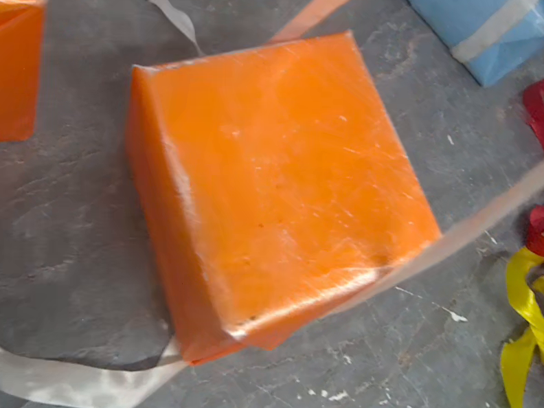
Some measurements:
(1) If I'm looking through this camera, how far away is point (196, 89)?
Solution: 22 centimetres
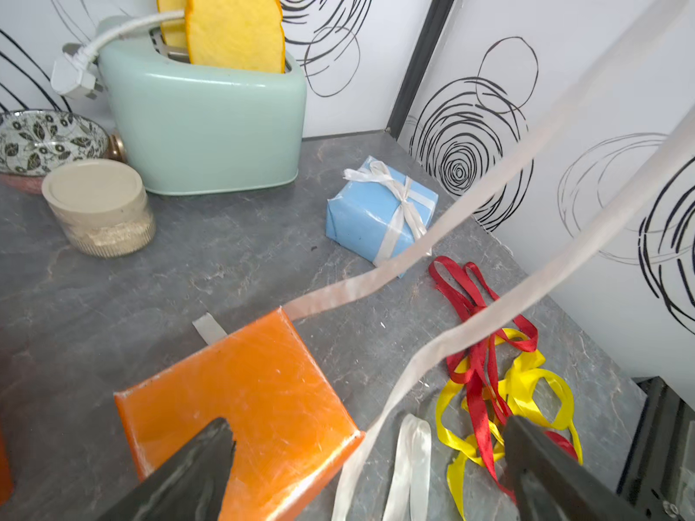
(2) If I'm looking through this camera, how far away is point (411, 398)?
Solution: 35 centimetres
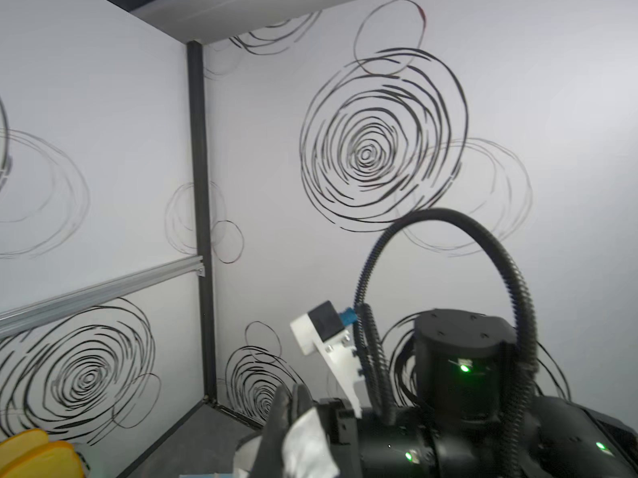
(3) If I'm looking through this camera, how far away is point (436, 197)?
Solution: 52 centimetres
